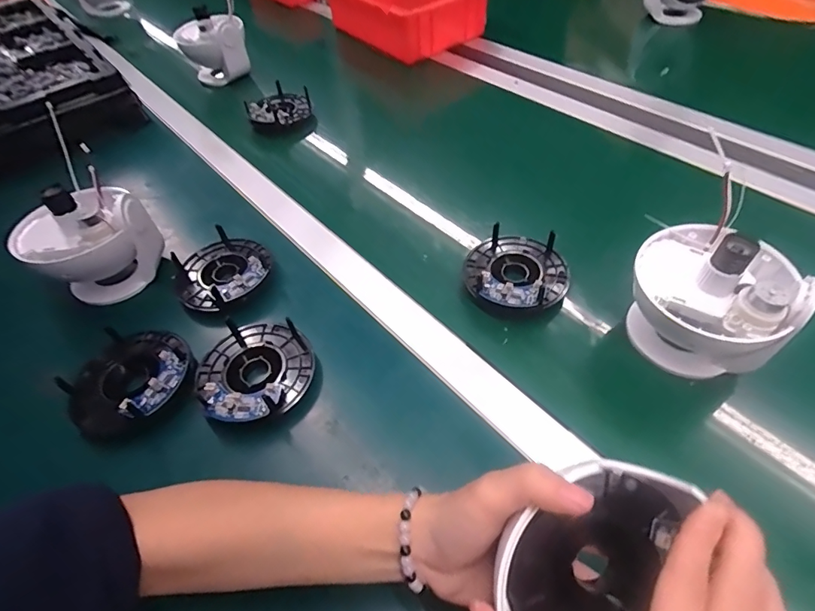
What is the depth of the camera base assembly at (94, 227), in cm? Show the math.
Edges: (41, 195), (156, 274)
Real span ≈ 14.9 cm
Apparent span = √((156 - 41)² + (274 - 195)²) = 140 px
Focal length ≈ 450 px
Depth = focal length · real span / apparent span = 450 · 14.9 / 140 = 47.9 cm
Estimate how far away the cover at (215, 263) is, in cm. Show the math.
Edges: (180, 301), (266, 249)
Real span ≈ 10.9 cm
Apparent span = √((266 - 180)² + (301 - 249)²) = 100 px
Depth = focal length · real span / apparent span = 450 · 10.9 / 100 = 49.0 cm
